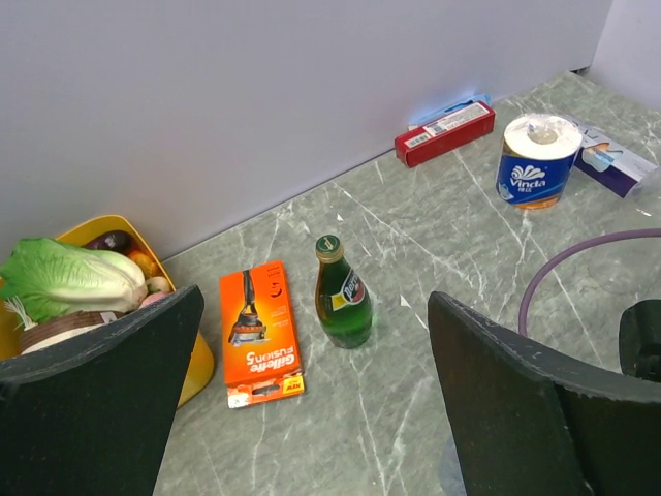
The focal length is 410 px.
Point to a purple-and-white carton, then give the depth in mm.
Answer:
(615,159), 617 mm

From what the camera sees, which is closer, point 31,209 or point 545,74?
point 31,209

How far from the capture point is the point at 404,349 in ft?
1.729

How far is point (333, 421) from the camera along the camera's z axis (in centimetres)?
48.6

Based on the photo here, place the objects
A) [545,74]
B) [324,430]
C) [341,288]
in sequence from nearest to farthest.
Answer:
[341,288]
[324,430]
[545,74]

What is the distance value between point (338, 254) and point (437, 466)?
0.257 meters

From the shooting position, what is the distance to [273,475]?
459 millimetres

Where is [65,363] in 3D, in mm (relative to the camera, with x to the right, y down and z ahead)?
(-52, 22, 79)

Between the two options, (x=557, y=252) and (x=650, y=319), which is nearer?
(x=650, y=319)

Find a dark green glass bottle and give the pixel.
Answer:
(343, 300)

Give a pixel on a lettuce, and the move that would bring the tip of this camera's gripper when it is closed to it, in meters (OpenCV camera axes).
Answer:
(67, 280), offset (-0.313, 0.019, 0.339)

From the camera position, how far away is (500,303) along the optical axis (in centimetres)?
54.3

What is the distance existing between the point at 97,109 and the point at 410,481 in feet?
1.903

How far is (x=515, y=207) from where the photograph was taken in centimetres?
64.1

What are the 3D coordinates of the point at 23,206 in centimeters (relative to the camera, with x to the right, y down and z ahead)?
(-42.0, -6.1, 54.8)

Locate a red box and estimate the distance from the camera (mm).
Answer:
(444,133), 718 mm

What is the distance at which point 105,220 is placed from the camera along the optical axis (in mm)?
610

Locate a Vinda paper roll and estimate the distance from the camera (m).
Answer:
(537,159), 0.562 m

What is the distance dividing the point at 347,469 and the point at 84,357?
1.432 feet

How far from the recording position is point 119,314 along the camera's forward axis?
0.491 metres

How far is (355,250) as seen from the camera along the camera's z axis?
0.641 metres

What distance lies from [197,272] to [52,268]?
21.6cm
